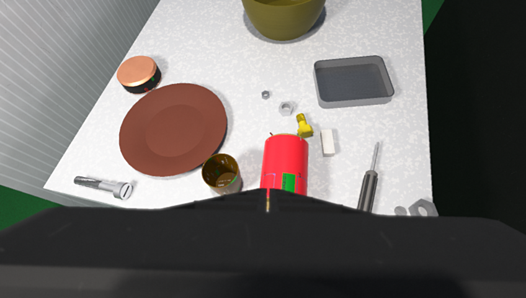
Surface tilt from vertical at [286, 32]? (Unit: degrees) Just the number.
20

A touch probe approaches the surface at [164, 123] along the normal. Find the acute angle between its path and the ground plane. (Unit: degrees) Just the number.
90

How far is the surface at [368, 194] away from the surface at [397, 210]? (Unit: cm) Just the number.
5.5

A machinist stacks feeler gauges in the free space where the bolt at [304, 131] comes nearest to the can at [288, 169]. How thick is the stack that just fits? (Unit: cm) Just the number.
2.8

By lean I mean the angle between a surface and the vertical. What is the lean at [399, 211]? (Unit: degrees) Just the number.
90

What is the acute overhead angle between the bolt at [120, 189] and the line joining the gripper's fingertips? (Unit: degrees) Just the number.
12

